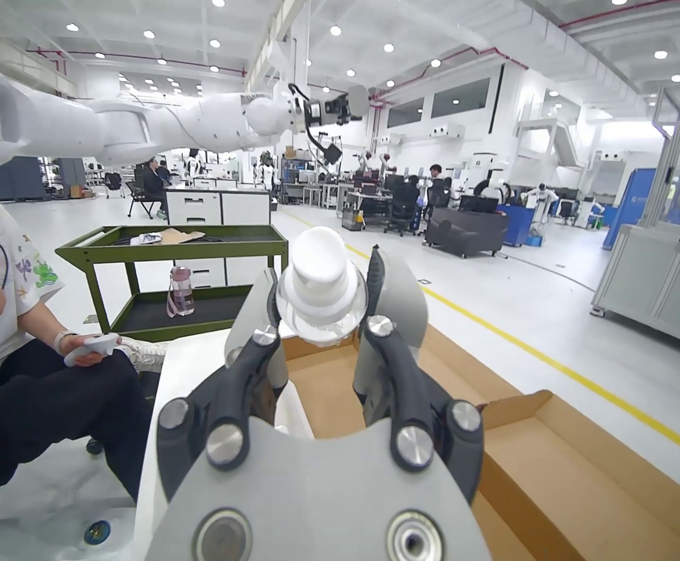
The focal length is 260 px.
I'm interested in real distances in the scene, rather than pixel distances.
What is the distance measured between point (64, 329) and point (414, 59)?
6.957m

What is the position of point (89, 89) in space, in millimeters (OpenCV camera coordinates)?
(-5596, -4125, 5360)

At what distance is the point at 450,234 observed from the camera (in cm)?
341.1

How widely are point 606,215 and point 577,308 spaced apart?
171.87 inches

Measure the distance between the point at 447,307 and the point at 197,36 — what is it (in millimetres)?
6813

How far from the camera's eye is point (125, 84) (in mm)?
5577

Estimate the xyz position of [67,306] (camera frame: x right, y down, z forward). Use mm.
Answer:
(-1876, 274, 1694)

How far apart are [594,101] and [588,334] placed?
214.48 inches

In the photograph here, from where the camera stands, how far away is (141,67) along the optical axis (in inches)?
216.63

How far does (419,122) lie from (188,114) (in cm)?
711.4

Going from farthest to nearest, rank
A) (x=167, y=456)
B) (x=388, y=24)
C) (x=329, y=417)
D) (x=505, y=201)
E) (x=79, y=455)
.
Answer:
(x=388, y=24), (x=505, y=201), (x=79, y=455), (x=329, y=417), (x=167, y=456)

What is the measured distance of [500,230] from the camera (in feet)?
10.888

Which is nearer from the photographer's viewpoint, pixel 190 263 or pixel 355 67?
pixel 190 263

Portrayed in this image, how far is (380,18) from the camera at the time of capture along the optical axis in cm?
401.5

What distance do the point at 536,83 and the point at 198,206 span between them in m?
6.388

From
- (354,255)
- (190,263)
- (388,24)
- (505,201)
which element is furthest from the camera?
(388,24)

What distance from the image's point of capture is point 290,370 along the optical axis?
57.2cm

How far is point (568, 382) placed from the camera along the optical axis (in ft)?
4.299

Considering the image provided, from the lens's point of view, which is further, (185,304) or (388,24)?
(388,24)

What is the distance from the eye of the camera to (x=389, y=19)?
13.206 ft

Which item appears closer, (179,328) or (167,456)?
(167,456)

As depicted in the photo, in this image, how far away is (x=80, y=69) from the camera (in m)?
5.165

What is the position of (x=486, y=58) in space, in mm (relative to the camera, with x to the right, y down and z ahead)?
(3010, -4081, 4613)
